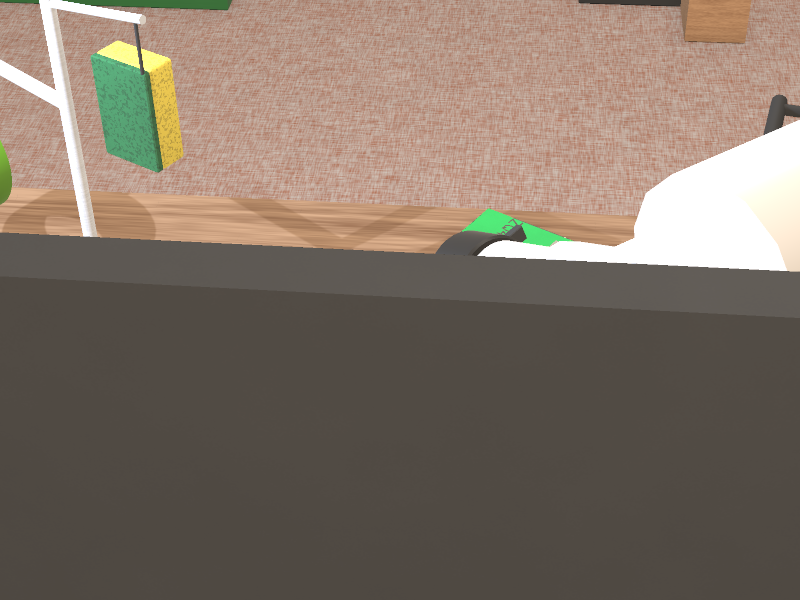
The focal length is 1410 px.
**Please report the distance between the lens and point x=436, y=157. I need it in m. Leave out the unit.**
2.73

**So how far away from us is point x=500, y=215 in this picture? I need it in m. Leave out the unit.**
1.40

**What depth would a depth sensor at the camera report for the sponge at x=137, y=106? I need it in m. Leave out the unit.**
1.05

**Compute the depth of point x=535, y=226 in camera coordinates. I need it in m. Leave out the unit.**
1.38

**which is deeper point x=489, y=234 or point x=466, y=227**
point x=466, y=227

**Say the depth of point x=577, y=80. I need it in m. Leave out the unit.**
2.95

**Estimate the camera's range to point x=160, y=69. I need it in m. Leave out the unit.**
1.04

